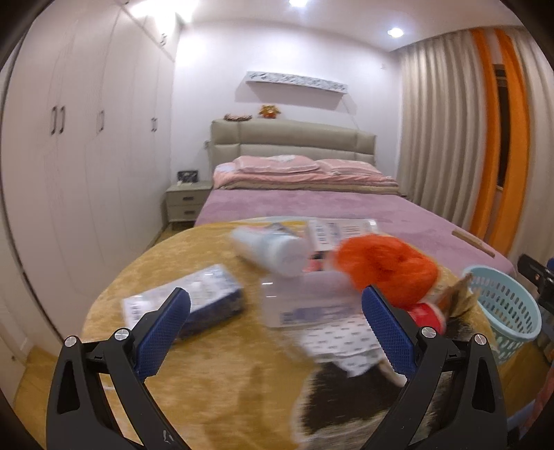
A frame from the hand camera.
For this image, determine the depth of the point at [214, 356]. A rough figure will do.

It's roughly 17 cm from the lens.

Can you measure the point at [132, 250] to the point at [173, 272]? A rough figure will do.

Close to 140 cm.

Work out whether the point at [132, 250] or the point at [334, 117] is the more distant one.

The point at [334, 117] sits farther back.

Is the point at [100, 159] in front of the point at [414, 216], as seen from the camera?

Yes

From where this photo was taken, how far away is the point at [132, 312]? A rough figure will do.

That's 17 cm.

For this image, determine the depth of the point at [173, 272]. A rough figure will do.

The depth is 29 cm.

